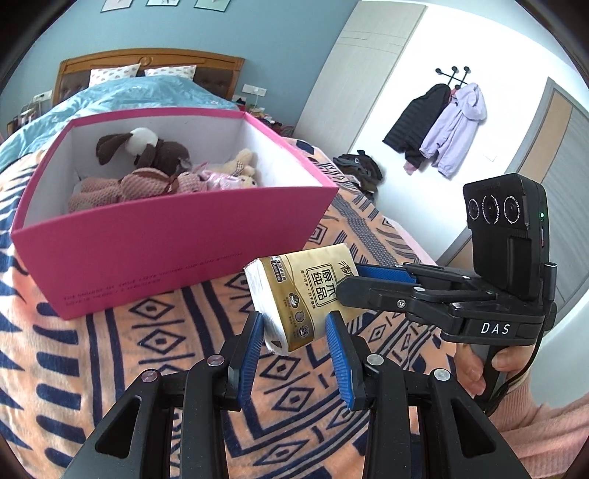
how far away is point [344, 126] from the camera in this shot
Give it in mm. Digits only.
1749
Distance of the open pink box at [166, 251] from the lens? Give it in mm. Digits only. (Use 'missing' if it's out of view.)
150
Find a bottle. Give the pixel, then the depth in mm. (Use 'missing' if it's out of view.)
missing
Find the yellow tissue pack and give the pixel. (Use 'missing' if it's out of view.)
[309, 295]
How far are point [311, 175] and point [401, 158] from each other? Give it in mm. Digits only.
1537
